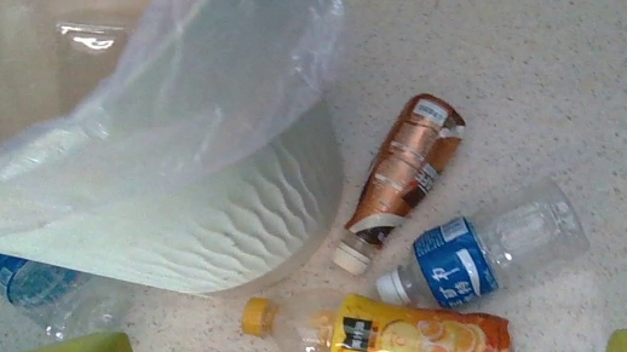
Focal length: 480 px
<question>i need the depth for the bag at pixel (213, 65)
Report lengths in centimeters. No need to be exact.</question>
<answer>approximately 16 cm</answer>
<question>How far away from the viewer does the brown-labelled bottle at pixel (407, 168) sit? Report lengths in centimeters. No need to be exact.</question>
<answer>approximately 39 cm</answer>
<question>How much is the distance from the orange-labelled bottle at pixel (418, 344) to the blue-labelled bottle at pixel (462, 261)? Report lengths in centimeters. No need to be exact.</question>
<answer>approximately 7 cm</answer>
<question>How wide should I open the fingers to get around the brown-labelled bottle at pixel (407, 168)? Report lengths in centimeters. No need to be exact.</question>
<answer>approximately 5 cm</answer>
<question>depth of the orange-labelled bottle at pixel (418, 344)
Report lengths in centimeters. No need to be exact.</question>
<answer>approximately 33 cm</answer>
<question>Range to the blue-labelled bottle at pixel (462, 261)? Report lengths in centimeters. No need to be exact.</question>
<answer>approximately 35 cm</answer>
